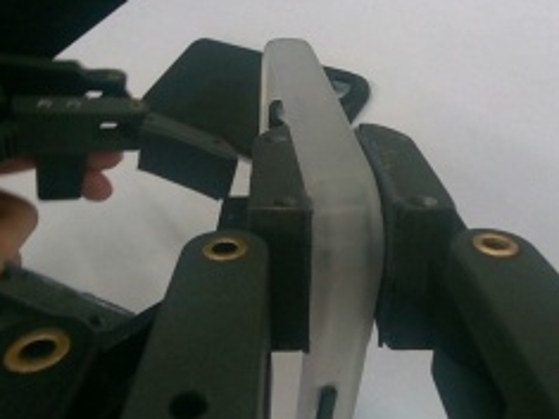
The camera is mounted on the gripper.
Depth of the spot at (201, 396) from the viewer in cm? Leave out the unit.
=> 5.2
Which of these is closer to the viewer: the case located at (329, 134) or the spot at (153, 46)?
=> case located at (329, 134)
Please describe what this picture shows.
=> The picture shows dark mechanical gripper parts and a translucent whitish object against a pale surface, with part of a person's hand visible at the left.
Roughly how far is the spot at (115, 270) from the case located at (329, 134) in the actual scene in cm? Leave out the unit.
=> 24.1
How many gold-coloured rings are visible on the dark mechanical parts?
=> Three
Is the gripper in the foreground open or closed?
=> Closed on an object
